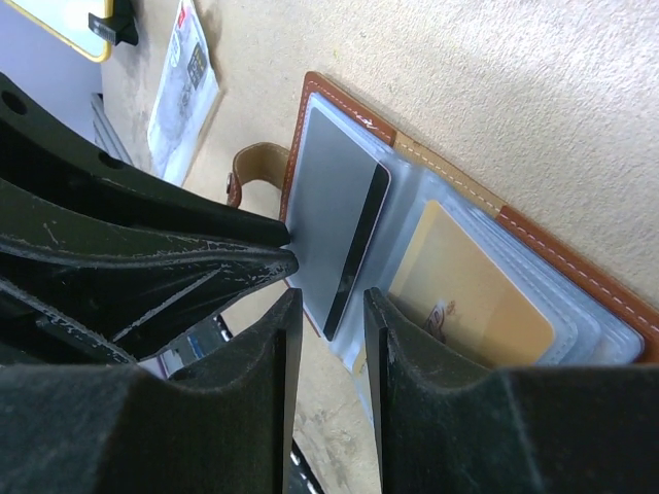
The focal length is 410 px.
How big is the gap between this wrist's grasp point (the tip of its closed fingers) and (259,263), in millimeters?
37

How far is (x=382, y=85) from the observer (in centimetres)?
14.0

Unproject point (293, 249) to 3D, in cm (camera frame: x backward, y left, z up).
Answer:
(-19.5, 2.0, 0.1)

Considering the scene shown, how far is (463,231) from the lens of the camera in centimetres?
11.7

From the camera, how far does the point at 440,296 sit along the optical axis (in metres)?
0.13

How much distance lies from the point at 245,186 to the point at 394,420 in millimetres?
194

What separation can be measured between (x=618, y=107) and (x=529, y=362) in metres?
0.06

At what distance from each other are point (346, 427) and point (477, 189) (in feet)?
0.44

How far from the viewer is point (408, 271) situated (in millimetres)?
138

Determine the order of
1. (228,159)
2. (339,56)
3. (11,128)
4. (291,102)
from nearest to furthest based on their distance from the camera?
(11,128)
(339,56)
(291,102)
(228,159)

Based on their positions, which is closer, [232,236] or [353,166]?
[353,166]

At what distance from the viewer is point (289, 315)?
114 millimetres

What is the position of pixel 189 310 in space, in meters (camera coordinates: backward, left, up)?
(-0.172, 0.063, -0.025)

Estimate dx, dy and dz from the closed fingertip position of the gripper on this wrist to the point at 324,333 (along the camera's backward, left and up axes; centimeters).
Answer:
(-3.7, 0.4, -2.2)

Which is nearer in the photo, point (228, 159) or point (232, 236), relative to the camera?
point (232, 236)

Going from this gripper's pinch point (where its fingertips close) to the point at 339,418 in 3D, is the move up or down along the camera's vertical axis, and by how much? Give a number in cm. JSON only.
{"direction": "down", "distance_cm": 6.6}

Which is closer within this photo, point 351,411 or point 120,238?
point 120,238

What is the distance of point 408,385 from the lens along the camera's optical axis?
6.2 cm

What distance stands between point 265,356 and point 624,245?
83 mm

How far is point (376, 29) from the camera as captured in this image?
0.14 m

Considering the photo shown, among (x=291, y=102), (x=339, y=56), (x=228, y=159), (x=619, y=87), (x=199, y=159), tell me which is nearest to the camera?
(x=619, y=87)

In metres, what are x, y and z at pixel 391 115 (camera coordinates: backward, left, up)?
(-0.139, -0.019, 0.047)

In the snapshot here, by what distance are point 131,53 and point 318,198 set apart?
0.35 m

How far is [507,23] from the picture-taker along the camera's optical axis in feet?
0.34

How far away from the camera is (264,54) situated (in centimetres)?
20.0

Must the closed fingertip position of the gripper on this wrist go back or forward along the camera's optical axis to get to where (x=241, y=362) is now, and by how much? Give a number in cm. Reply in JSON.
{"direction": "back", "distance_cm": 7.0}

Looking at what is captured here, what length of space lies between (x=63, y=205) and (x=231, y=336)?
0.18 metres
